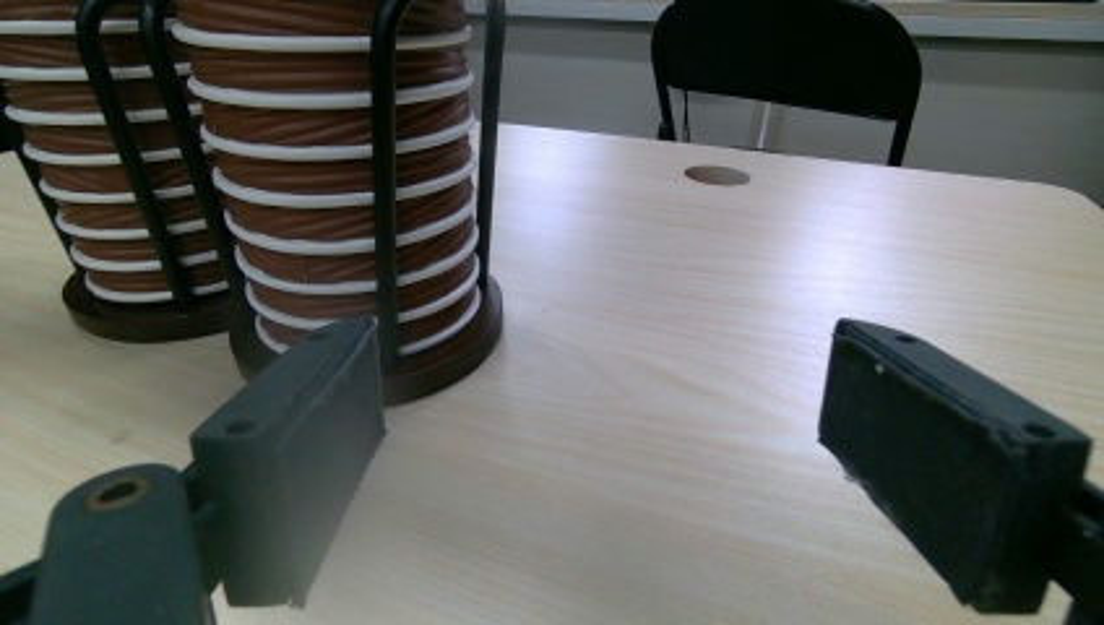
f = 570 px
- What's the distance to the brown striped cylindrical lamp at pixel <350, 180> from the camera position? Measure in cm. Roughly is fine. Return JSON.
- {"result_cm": 17}
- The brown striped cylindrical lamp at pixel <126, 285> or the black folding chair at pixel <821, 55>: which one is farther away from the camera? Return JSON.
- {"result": "black folding chair"}
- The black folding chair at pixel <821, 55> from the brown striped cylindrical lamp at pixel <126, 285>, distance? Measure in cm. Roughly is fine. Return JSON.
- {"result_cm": 94}
